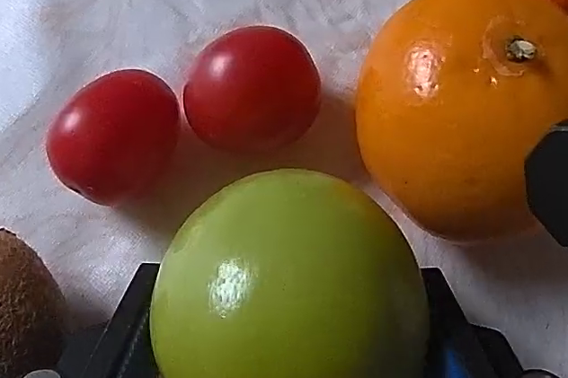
After the green apple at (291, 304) and the small red tomato at (111, 143) trade places, the green apple ends up on which side of where it started in the image, right or left?
Left.
Viewed from the camera, which direction does the green apple move if it trades places with the small red tomato at (111, 143): right or left?
Left.
If a flash went off at the camera, which object would its light reach last, the small red tomato at (111, 143) or the green apple?
The small red tomato.
